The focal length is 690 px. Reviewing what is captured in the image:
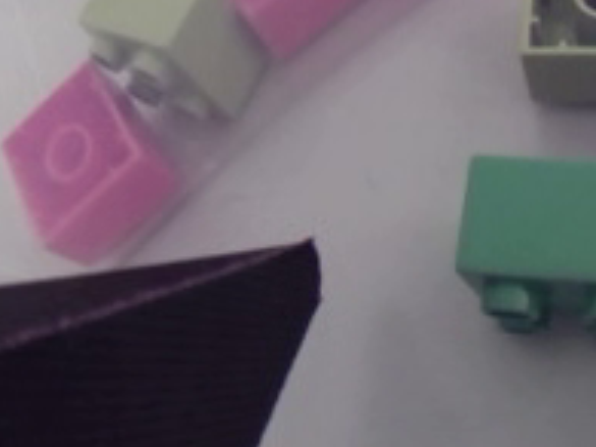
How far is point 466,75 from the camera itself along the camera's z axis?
14.3 centimetres

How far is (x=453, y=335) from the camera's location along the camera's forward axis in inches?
5.04

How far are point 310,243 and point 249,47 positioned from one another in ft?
0.215

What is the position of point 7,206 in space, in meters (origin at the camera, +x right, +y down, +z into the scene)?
(-0.085, -0.001, 0.189)

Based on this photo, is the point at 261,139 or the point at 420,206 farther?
the point at 261,139

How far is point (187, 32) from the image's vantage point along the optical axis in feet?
0.459

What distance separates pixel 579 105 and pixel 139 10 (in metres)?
0.096

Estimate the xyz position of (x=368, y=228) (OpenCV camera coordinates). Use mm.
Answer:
(14, 1, 142)

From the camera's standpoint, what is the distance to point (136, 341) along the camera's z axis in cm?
7.0

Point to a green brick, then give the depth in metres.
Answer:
(570, 234), 0.093 metres

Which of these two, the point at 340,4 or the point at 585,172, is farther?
the point at 340,4

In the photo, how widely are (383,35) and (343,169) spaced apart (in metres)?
0.034

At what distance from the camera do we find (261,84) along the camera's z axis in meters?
0.165

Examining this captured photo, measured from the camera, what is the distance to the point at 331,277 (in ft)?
0.466

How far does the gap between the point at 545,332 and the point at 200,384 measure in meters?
0.068

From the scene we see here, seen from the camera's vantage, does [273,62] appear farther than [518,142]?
Yes

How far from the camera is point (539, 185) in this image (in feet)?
0.320

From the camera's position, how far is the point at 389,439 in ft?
0.417
